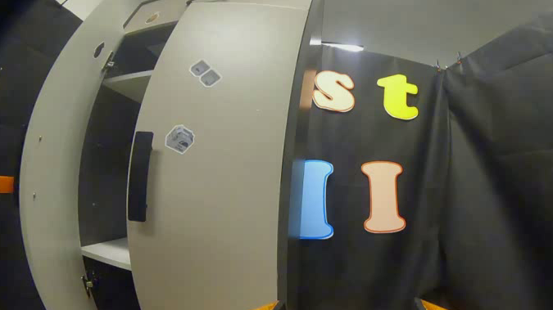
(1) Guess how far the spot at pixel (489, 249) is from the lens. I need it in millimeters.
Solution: 578
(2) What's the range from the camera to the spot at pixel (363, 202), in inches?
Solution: 35.8
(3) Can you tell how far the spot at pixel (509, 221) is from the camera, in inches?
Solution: 21.1
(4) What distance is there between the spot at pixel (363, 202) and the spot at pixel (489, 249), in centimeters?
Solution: 50.6
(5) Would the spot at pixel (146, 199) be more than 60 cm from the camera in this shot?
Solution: no
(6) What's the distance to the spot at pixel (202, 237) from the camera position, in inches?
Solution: 16.1
